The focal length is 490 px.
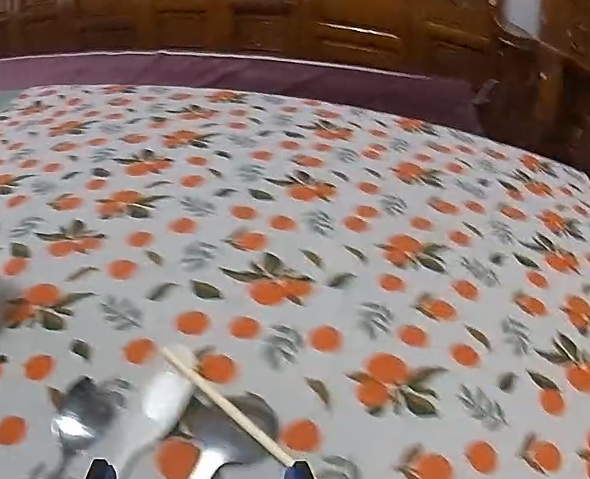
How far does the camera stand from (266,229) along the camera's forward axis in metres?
0.41

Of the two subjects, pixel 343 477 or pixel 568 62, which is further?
pixel 568 62

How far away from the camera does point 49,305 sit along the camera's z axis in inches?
12.55

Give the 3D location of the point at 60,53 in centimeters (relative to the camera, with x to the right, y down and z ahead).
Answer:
(-66.7, -60.8, 130.6)

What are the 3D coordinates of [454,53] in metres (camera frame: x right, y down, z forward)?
(0.413, -0.482, 1.136)

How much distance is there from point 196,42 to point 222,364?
3.859 ft

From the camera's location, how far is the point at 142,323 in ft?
1.02

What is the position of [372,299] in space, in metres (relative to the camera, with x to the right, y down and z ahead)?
(0.056, 0.042, 0.349)

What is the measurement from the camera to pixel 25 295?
0.32m

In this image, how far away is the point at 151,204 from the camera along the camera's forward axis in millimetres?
427

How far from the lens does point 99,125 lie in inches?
22.47

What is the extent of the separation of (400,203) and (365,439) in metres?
0.26

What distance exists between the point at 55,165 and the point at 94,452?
0.36m

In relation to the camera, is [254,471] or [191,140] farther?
[191,140]

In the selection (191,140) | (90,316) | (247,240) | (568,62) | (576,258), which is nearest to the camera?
(90,316)

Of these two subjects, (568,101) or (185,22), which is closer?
(568,101)

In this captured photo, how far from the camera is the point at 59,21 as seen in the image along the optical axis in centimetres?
130.9

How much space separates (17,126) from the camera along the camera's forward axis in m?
0.58

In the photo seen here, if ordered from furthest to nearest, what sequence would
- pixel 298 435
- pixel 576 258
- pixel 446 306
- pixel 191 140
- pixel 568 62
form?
1. pixel 568 62
2. pixel 191 140
3. pixel 576 258
4. pixel 446 306
5. pixel 298 435

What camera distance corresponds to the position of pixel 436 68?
3.808 ft

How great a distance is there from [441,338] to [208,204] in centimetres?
22.7

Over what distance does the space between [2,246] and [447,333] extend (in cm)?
36.4

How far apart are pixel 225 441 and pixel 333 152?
35.9cm
